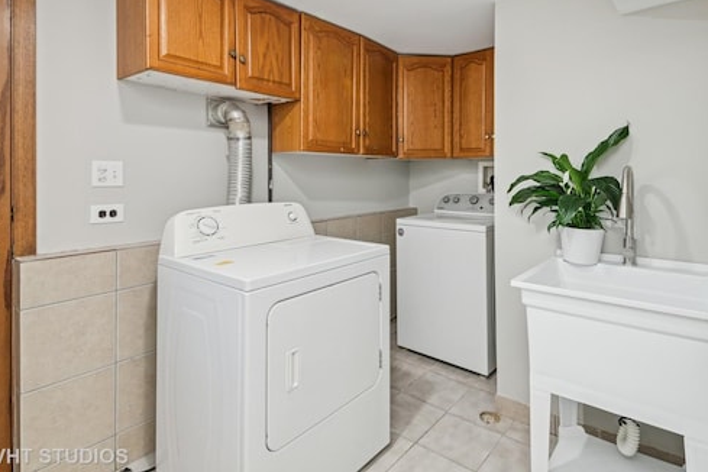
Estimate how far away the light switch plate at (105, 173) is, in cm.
178.2
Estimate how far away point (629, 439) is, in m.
1.573
